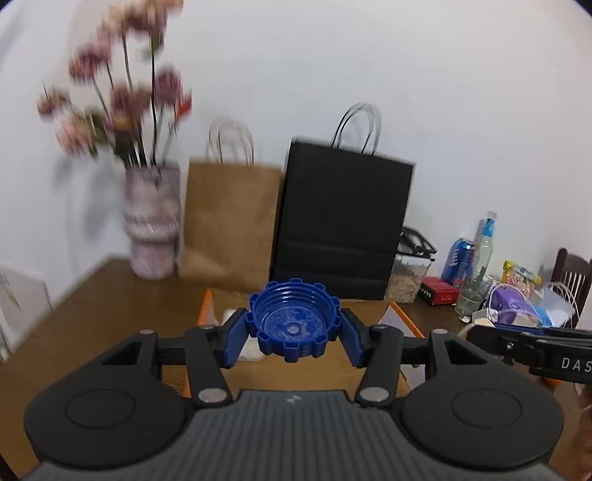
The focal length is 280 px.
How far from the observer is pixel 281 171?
58.9cm

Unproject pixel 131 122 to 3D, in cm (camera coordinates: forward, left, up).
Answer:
(36.7, 27.0, 20.6)

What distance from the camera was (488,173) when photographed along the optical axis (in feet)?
2.07

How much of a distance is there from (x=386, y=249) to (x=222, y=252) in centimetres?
35.0

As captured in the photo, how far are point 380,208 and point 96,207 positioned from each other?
703 millimetres

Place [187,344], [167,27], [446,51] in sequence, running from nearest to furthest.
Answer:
[187,344] → [167,27] → [446,51]

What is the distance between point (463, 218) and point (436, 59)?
44.4 cm

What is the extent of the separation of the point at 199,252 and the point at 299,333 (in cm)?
49.9

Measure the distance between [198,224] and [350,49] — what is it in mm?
534

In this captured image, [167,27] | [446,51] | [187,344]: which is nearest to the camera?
[187,344]

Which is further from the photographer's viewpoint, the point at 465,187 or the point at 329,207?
the point at 465,187

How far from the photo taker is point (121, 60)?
461 millimetres

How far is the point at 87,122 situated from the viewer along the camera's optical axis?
0.36 metres

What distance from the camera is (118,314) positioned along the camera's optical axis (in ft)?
1.36

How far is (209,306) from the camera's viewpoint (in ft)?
1.29

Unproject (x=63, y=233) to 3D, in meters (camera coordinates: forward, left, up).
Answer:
(0.602, 0.682, 0.039)

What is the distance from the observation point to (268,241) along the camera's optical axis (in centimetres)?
57.1

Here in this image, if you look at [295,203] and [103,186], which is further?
[103,186]

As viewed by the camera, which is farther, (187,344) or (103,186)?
(103,186)

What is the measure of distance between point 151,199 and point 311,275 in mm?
359

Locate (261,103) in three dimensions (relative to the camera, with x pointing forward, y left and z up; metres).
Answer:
(0.545, 0.073, 0.315)

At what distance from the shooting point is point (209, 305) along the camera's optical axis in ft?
1.29

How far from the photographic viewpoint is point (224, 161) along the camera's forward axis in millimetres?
582
